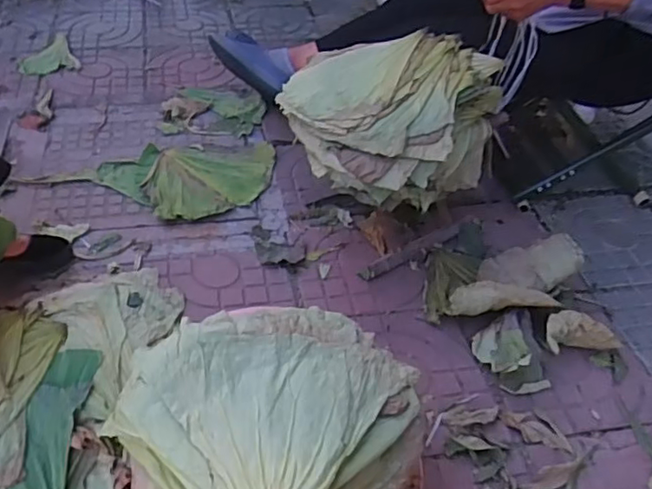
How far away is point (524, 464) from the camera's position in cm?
99.1

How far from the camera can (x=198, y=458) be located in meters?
0.719

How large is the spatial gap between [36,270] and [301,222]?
59.1cm

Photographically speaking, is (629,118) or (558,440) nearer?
(558,440)

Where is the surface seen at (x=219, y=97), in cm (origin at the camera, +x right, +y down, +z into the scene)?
(-32.4, -44.8, 178.9)

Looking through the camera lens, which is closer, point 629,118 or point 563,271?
point 563,271

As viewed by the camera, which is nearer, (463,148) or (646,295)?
(463,148)

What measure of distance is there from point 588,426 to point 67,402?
0.876 m

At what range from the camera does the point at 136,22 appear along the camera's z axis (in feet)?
7.237

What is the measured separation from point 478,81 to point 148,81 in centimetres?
116.3

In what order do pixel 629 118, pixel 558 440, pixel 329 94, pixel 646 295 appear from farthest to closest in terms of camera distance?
pixel 629 118, pixel 646 295, pixel 329 94, pixel 558 440

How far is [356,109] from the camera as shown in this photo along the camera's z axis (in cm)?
110.2

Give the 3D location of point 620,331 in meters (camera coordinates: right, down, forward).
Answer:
(0.594, 0.176, 1.236)

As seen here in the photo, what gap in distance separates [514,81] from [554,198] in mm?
441

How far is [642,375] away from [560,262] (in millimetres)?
258

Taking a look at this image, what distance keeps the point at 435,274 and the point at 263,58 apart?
0.790 meters

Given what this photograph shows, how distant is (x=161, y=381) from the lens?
80.5 centimetres

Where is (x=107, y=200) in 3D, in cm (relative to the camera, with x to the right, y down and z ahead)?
(-54.1, -10.8, 143.5)

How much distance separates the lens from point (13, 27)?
2.099 meters

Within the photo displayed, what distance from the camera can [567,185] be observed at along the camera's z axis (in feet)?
5.080

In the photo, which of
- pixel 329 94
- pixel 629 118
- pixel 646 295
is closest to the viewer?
pixel 329 94

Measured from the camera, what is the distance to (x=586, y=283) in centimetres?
133.1

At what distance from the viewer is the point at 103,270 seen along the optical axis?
122.9cm
